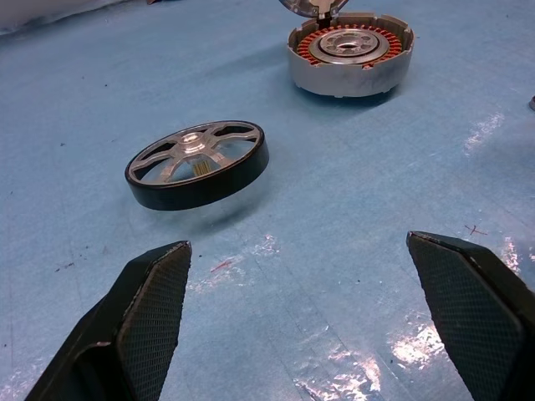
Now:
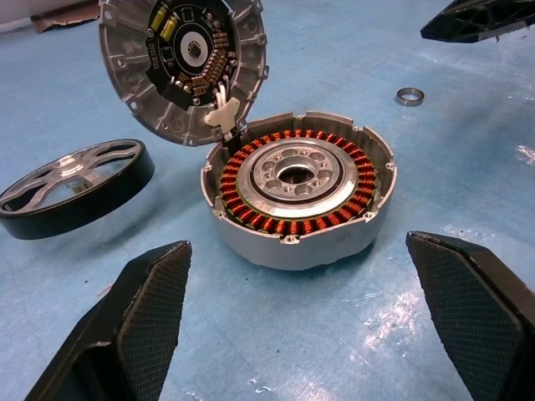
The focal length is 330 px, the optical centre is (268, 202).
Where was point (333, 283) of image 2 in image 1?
hidden
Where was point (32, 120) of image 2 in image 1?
[146, 91]
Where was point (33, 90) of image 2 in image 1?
[146, 61]
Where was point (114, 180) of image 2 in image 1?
[238, 165]
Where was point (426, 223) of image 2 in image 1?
out of view
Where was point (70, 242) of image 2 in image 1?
[185, 215]
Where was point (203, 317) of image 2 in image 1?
[314, 311]
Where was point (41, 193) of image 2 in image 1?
[169, 167]
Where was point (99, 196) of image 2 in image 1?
[224, 178]
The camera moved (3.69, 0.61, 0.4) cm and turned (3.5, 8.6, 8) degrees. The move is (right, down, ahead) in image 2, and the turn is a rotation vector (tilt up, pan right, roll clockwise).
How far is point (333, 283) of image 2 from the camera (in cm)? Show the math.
Same point in image 1: hidden, so can't triangulate
Depth by eye ≈ 16.0 cm
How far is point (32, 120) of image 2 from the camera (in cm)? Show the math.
Same point in image 1: (146, 91)
Lens distortion: too large to triangulate
Depth by eye ≈ 28.3 cm
